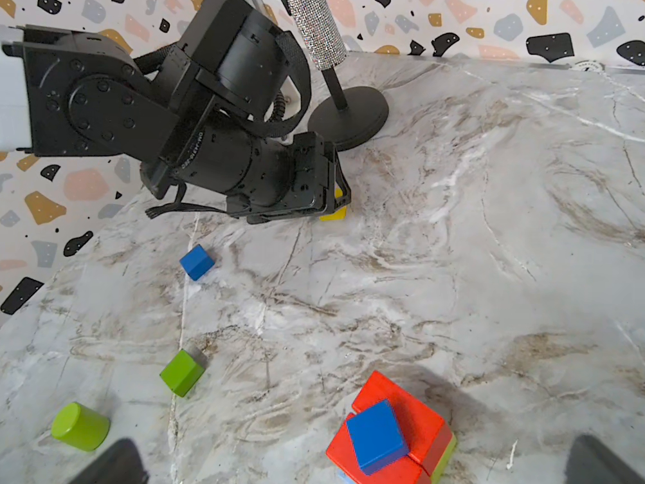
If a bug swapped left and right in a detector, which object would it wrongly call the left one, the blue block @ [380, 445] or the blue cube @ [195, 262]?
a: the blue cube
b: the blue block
b: the blue block
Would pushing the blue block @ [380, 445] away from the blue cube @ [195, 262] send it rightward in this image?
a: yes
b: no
a: yes
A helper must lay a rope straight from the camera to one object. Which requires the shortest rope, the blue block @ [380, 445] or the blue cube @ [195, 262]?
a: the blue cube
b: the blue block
b: the blue block
